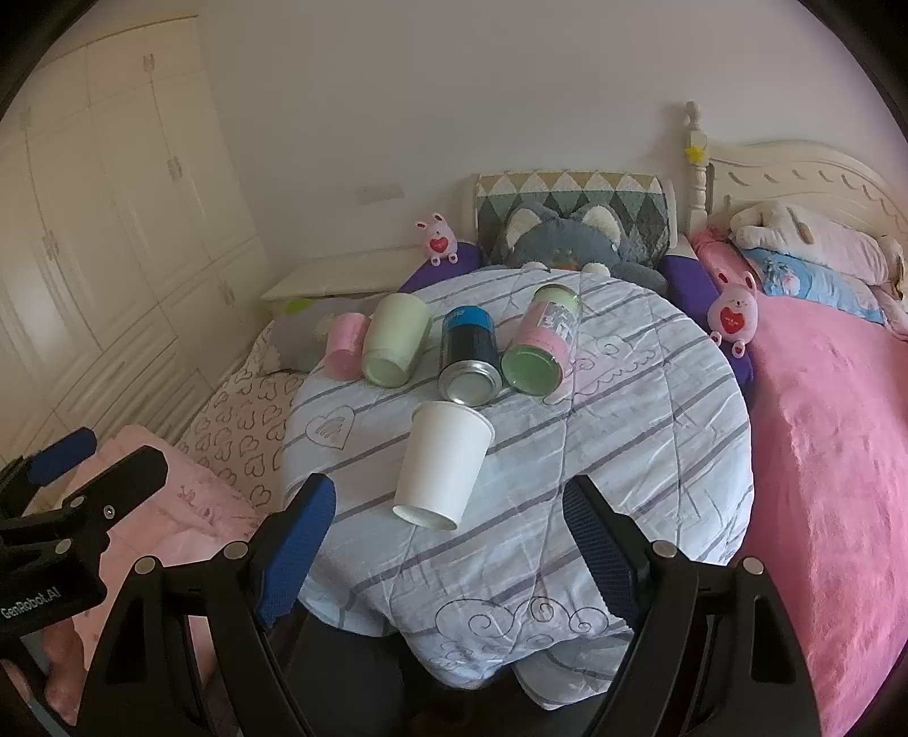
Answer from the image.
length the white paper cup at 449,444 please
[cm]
I'd put the white paper cup at 449,444 at 10.4 centimetres.
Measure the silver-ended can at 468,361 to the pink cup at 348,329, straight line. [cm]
Looks like 18.4 centimetres.
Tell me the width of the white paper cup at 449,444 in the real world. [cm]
Somewhere near 5.9 centimetres.
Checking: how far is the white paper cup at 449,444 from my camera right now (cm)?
Looks like 26.4 centimetres.
